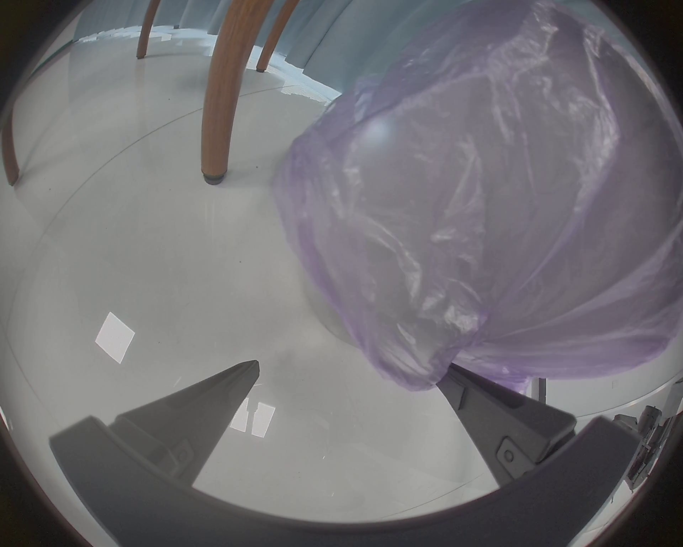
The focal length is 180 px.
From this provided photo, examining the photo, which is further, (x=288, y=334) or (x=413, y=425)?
(x=413, y=425)

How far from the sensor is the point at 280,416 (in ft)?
0.417

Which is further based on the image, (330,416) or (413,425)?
(413,425)

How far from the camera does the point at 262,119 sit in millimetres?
227

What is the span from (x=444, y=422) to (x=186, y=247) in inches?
16.71

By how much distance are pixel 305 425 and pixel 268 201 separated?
233mm

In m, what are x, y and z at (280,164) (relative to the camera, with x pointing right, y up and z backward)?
(-0.084, 0.147, -0.219)

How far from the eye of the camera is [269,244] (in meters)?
0.177

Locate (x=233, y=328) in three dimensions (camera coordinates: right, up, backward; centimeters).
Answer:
(-9.0, -4.6, -13.4)

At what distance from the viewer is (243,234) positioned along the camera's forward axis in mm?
164

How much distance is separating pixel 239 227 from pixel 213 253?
1.51 inches

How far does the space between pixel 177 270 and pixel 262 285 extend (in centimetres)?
7.7

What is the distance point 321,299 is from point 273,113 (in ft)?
1.079

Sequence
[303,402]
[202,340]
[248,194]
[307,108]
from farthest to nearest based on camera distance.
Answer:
[307,108], [248,194], [303,402], [202,340]

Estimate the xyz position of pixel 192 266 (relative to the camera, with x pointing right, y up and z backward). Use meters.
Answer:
(-0.128, 0.005, -0.129)

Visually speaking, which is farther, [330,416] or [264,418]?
[330,416]

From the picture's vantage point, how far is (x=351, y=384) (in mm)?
174

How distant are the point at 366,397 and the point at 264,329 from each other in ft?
0.429

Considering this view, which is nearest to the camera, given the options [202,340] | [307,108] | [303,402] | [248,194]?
[202,340]

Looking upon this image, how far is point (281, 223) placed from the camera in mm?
192

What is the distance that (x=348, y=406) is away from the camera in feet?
0.533

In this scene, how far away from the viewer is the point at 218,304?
133 mm

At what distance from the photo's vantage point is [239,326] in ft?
0.451
